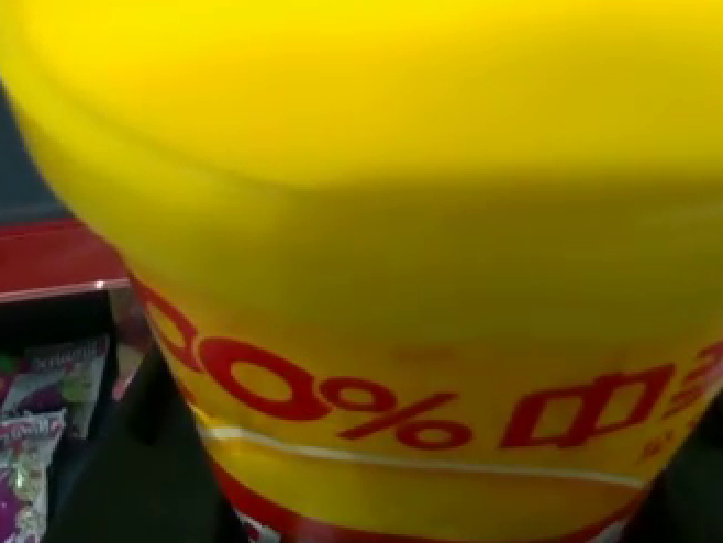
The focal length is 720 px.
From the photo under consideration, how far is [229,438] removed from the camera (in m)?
0.063

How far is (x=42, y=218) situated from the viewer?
356mm

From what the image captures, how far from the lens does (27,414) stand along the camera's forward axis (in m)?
0.732

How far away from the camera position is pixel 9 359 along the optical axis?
0.806 metres

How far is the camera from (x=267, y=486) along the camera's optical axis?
0.066 meters

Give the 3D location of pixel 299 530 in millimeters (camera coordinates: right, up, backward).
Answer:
(-6, -25, -70)

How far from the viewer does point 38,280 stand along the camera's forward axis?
363 millimetres

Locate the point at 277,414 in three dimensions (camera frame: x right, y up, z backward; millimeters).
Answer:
(-6, -11, -55)

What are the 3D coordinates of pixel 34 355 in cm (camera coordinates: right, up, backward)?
(-37.2, -9.6, -80.7)

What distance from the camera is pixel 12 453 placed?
696mm

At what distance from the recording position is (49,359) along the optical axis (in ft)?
2.632

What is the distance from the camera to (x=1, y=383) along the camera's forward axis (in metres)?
0.781
